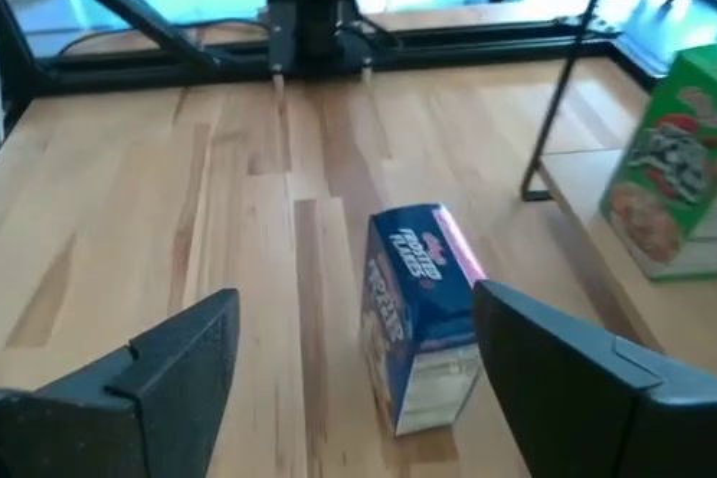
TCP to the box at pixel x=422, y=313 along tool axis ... 7.5 centimeters
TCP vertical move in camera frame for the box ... Down
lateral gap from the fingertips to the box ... Right: 3.6 centimeters
